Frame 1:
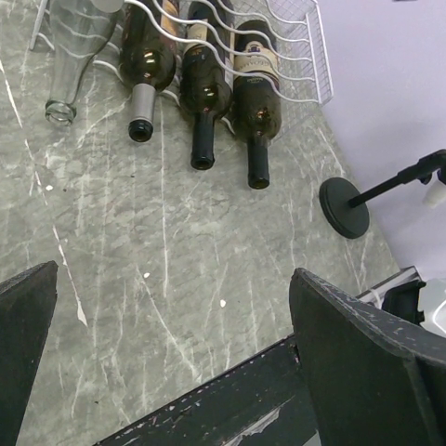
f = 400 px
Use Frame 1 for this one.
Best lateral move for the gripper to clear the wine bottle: right.
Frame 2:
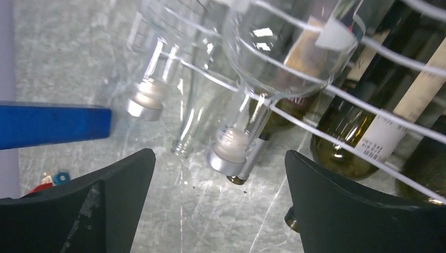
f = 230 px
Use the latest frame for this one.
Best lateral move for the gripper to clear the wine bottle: left.
